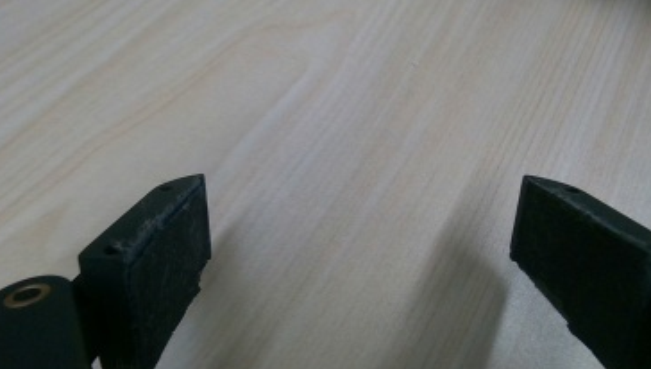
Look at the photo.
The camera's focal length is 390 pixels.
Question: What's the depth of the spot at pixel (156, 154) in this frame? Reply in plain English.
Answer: Its depth is about 4.7 inches.

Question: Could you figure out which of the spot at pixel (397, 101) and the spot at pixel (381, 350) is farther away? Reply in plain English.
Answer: The spot at pixel (397, 101) sits farther back.

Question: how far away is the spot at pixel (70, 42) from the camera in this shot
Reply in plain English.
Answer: Maybe 5.4 inches.

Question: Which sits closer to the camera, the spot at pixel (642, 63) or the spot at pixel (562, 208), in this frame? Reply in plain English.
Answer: The spot at pixel (562, 208) is in front.

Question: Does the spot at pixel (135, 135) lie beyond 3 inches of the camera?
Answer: yes

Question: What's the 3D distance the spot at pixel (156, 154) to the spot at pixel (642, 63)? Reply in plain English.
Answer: 6.9 inches

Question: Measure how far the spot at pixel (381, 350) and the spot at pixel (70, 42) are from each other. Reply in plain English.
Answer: Just about 5.7 inches.

